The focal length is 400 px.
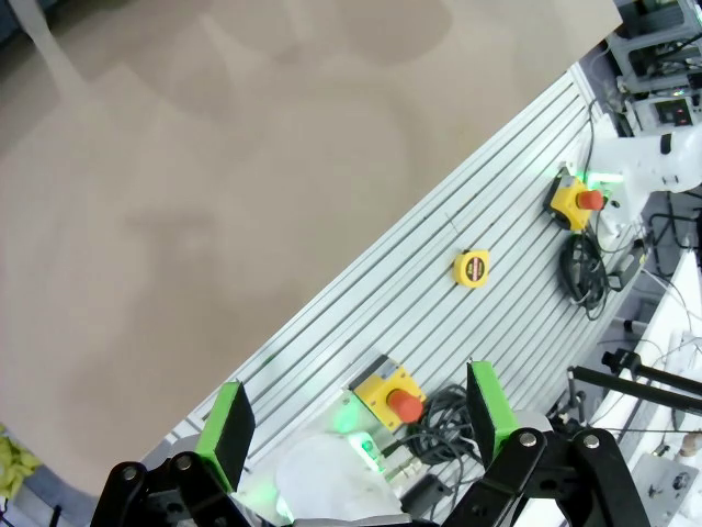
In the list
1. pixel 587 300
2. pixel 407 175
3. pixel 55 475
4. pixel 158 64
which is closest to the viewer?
pixel 158 64

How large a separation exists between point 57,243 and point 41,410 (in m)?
0.167

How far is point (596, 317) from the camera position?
29.92 inches

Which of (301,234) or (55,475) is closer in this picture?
(301,234)

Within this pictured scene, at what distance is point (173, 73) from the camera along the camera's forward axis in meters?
0.313

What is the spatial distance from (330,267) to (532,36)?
1.494 ft

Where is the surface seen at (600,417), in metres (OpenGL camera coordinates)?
(0.534, -0.320, -0.710)

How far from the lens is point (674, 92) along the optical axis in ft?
5.717

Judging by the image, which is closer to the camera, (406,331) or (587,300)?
(406,331)

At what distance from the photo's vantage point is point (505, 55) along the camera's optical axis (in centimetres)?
46.2

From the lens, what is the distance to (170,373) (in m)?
0.343

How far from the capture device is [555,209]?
68.6cm

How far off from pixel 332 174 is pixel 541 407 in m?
0.702

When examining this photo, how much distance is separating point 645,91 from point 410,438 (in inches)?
99.62

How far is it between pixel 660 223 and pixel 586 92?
2.167 meters

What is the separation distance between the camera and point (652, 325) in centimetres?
77.3

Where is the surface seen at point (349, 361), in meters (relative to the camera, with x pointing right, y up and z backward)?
(-0.007, -0.133, -0.572)

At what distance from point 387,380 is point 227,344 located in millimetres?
255

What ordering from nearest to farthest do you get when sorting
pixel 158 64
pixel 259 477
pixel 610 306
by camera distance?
1. pixel 158 64
2. pixel 259 477
3. pixel 610 306

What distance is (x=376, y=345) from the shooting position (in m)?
0.587

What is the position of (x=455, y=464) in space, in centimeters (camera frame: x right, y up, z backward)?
(18.7, -35.8, -66.1)

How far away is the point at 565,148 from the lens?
0.712 metres

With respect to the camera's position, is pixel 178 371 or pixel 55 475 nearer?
pixel 178 371
